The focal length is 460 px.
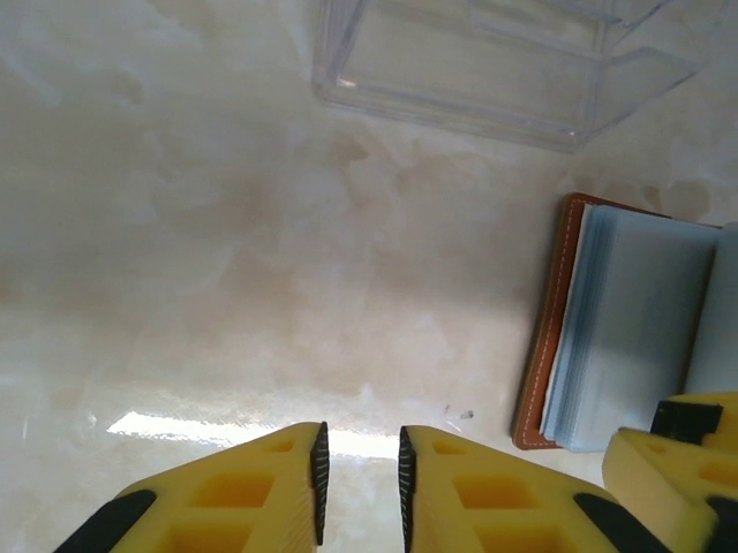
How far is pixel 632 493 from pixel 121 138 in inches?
6.23

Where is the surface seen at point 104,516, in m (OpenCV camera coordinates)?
(-0.033, 0.030, 0.058)

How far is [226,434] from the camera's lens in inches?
5.88

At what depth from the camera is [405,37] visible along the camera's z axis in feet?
0.482

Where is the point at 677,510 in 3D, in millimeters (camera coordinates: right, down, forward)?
(59, 43, 84)

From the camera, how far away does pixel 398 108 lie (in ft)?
0.495

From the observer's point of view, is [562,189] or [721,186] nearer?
[562,189]

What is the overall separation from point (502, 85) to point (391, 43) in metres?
0.043

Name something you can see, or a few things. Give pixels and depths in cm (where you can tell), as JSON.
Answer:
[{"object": "thin light blue-grey credit cards", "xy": [629, 324], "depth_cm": 17.9}, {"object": "clear plastic box", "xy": [484, 69]}]

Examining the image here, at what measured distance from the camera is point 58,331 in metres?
0.130

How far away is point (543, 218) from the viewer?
175mm

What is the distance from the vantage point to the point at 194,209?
13.7cm

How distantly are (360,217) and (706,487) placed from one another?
112 mm

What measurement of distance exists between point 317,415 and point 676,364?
15.2cm

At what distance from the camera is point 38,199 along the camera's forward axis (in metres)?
0.124

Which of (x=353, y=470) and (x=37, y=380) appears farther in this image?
(x=353, y=470)

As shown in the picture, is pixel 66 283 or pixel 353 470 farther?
pixel 353 470

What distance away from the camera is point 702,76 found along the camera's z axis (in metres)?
0.189
